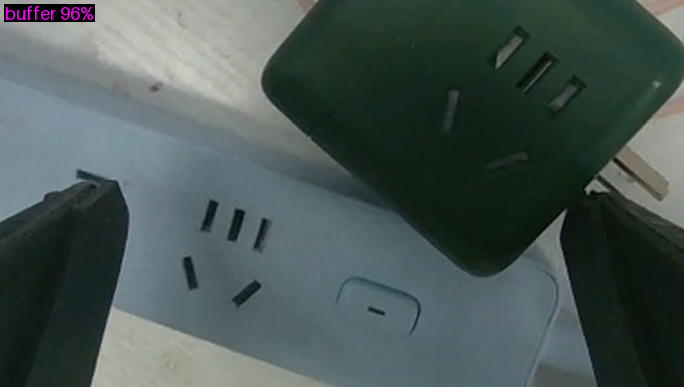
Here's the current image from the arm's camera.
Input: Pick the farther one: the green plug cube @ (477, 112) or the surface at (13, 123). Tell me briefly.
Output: It's the surface at (13, 123).
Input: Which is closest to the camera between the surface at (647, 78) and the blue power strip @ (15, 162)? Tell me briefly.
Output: Looks like the surface at (647, 78).
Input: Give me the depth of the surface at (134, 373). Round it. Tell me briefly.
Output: Around 0.22 m.
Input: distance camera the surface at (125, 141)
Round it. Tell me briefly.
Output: About 0.18 m from the camera.
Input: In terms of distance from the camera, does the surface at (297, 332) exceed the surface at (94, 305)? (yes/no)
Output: Yes
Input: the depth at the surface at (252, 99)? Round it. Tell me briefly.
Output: That's 0.20 m.
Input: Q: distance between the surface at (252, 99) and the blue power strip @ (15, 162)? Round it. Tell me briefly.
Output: ~0.06 m
